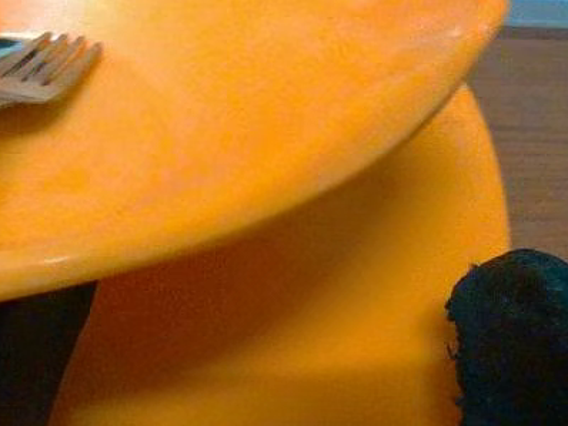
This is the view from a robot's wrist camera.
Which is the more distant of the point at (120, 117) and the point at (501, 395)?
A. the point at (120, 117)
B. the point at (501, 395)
A
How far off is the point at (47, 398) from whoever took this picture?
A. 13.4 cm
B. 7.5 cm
B
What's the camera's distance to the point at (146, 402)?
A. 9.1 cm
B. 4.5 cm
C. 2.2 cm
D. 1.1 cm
A
